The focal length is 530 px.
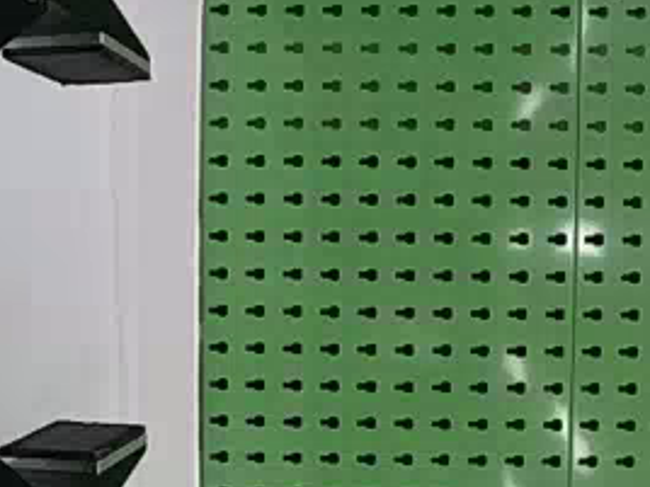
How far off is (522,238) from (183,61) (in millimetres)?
503

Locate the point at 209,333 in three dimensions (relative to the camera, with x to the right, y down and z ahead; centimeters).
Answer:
(-15.1, 12.0, 72.3)

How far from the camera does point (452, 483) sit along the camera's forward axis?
68.1cm

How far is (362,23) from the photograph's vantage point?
0.69m

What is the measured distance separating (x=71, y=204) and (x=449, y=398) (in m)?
0.53

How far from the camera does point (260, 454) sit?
728 millimetres

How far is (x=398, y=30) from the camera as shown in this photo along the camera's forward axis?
681 millimetres

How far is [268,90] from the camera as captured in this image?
0.70m

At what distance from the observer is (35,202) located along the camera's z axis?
632mm

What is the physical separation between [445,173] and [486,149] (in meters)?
0.06

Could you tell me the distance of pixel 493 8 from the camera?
26.21 inches

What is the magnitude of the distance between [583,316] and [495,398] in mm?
159

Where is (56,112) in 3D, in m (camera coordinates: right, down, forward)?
(-0.305, -0.150, 0.643)

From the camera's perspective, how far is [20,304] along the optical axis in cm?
62.5

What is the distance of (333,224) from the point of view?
696 mm

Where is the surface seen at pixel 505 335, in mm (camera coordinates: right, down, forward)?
(240, 122, 667)

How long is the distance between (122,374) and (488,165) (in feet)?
1.77

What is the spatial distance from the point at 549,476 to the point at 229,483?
0.43m

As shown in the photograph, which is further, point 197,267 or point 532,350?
point 197,267
